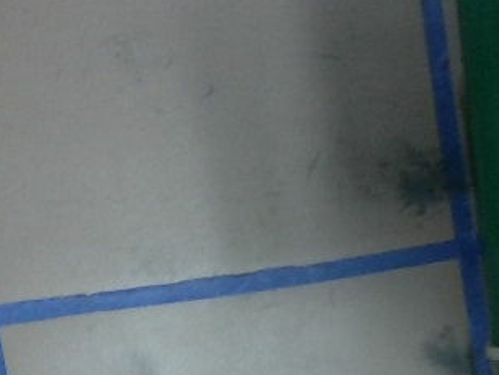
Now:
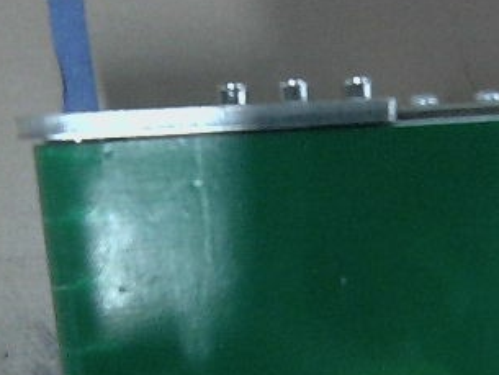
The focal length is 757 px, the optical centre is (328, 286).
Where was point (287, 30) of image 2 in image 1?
out of view
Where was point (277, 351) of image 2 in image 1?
out of view
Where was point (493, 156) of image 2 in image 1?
out of view
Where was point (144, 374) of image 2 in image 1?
out of view
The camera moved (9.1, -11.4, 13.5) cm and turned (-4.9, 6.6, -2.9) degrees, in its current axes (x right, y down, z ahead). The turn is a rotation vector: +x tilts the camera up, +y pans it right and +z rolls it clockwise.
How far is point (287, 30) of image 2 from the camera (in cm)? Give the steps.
Same point in image 1: out of view, so can't triangulate
Estimated depth ~ 22.9 cm
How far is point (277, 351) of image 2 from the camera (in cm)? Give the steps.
Same point in image 1: out of view, so can't triangulate
Estimated depth ~ 18.1 cm
